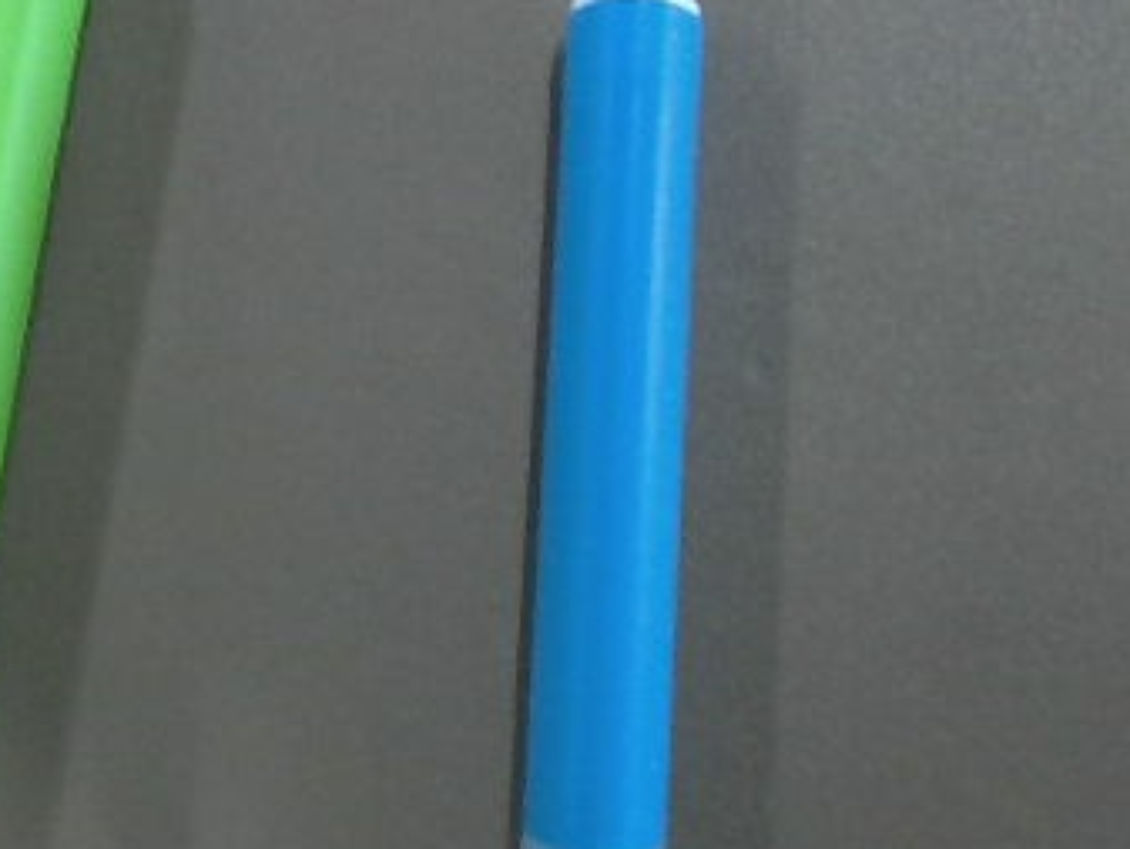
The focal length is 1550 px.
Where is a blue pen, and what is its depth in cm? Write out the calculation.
Location: (635, 48)
Edge pixels: (541, 501), (678, 508)
Apparent size = sqrt((678 - 541)^2 + (508 - 501)^2) = 137 px
Actual size ≈ 1.5 cm
Distance = focal length * actual size / apparent size = 1550 * 1.5 / 137 = 17.0 cm
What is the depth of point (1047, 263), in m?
0.181
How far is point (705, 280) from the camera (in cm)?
18.4
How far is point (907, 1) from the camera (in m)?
0.187
